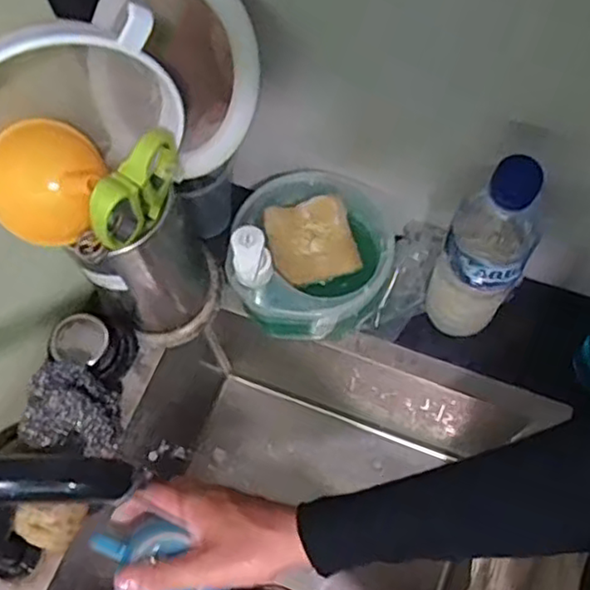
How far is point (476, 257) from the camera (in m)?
0.503
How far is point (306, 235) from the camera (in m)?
0.583
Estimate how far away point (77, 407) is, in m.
0.526
